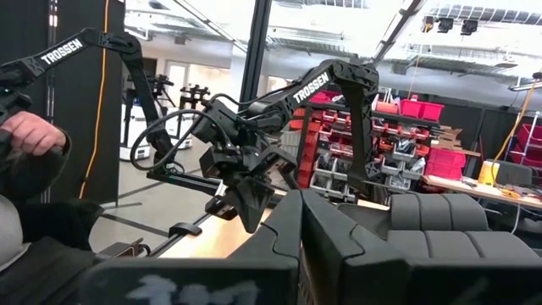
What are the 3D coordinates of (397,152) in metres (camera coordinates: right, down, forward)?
(0.936, -0.005, 2.037)

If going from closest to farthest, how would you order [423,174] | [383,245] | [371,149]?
1. [383,245]
2. [371,149]
3. [423,174]

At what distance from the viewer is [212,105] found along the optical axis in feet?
1.54

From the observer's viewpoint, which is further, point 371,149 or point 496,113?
point 496,113

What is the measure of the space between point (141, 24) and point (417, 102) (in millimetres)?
4762

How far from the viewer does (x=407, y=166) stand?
204.2 cm

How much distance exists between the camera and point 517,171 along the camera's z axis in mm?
2260

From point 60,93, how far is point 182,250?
1.91 m

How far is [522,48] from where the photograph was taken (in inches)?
143.05

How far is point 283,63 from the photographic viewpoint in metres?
4.73

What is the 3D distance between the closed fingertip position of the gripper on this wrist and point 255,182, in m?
0.33

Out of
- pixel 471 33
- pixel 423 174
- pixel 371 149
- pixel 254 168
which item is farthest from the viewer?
pixel 471 33

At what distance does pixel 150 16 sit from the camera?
4681mm

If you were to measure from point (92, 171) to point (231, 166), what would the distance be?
2.14 meters

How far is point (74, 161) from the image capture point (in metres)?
1.98

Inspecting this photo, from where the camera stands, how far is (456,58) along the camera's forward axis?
3.96 m

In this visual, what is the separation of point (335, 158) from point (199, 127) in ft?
6.25

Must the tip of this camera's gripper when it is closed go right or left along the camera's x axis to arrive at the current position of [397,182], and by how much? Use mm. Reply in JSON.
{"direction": "right", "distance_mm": 928}

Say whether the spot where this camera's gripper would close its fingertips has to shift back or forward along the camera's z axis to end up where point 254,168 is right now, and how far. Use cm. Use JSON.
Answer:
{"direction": "forward", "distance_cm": 34.2}

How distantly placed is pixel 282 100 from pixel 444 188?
205.9cm

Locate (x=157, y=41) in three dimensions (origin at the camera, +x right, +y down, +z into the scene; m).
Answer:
(-2.052, -2.018, 4.879)

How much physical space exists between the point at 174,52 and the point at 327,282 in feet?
17.75

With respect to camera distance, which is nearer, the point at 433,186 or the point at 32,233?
the point at 32,233

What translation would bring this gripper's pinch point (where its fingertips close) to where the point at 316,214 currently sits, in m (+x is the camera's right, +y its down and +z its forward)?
(0.002, 0.000, -0.029)

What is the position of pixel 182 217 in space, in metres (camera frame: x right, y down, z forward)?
(-0.783, 0.556, 2.383)

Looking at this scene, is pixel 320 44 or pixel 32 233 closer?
pixel 32 233

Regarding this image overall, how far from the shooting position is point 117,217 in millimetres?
2193
